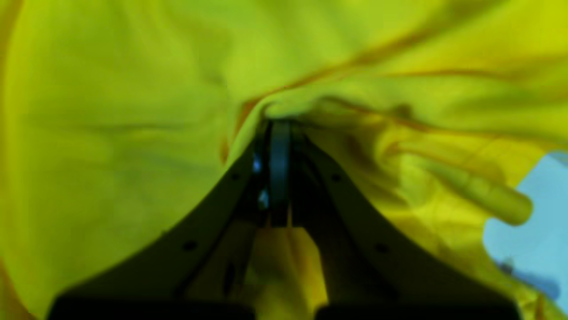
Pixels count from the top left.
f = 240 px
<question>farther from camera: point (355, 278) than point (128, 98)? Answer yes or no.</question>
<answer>no</answer>
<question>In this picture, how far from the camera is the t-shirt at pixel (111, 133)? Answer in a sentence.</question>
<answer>It's roughly 13.8 cm from the lens.</answer>
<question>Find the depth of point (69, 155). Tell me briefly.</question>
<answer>14.5 cm.</answer>
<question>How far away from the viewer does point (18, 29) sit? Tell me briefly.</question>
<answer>About 12.6 cm.</answer>
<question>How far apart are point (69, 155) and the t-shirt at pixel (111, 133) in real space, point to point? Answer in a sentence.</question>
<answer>It's about 3.3 cm.</answer>
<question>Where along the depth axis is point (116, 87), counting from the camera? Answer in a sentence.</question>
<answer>I'd estimate 13.0 cm.</answer>
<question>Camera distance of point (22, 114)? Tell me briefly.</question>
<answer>13.9 cm or so.</answer>
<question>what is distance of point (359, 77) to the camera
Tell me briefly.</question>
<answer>10.6 cm, roughly.</answer>
